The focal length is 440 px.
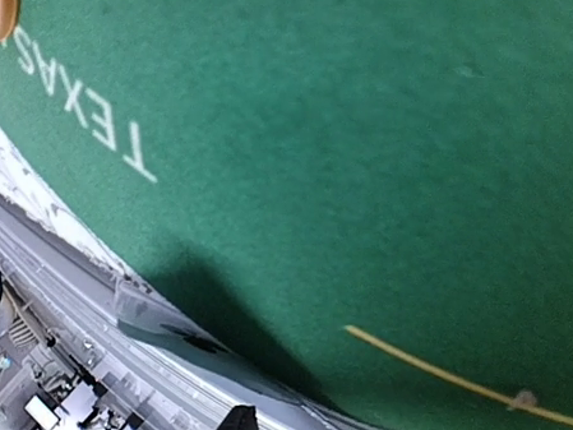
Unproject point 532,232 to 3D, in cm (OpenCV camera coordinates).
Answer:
(2.0, 0.2, 3.1)

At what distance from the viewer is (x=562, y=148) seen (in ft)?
0.09

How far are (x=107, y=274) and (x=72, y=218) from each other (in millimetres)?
79

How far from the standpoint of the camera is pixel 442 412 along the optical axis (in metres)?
0.06

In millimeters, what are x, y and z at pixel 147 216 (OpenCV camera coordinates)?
(-25, 0, 75)

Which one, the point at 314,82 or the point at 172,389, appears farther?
the point at 172,389

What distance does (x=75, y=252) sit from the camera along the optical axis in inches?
8.48

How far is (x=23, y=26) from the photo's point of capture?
6.3cm

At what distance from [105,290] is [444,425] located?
0.17 metres

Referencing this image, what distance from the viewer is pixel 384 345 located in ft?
0.18

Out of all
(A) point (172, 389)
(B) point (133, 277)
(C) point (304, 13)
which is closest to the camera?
(C) point (304, 13)

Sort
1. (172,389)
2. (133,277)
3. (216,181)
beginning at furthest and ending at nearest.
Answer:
(172,389) → (133,277) → (216,181)

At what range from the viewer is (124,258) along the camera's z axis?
0.10m

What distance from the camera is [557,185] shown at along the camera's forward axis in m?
0.03

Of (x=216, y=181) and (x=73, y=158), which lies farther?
(x=73, y=158)

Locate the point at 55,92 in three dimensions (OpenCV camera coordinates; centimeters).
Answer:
(-4.2, -2.2, 7.0)

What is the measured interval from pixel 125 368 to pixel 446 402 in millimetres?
252

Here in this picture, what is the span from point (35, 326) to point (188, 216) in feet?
3.17

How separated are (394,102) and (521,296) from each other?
0.02 metres

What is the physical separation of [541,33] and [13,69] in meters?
0.10

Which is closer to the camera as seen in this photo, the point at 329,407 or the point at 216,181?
the point at 216,181

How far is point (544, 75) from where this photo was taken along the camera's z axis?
0.02m

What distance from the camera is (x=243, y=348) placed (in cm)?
8.9
